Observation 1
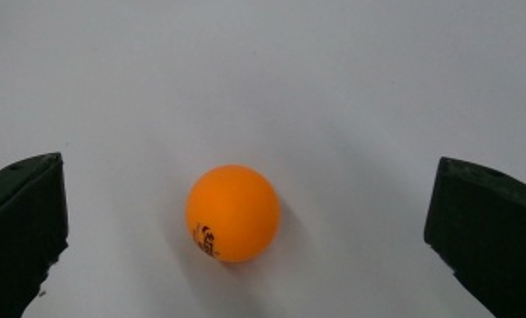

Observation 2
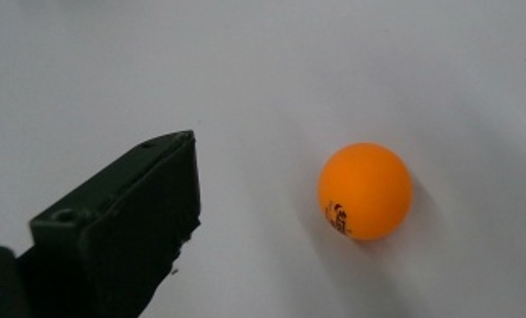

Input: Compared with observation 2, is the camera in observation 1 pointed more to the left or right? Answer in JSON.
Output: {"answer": "right"}
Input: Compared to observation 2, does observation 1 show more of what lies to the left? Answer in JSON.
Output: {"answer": "no"}
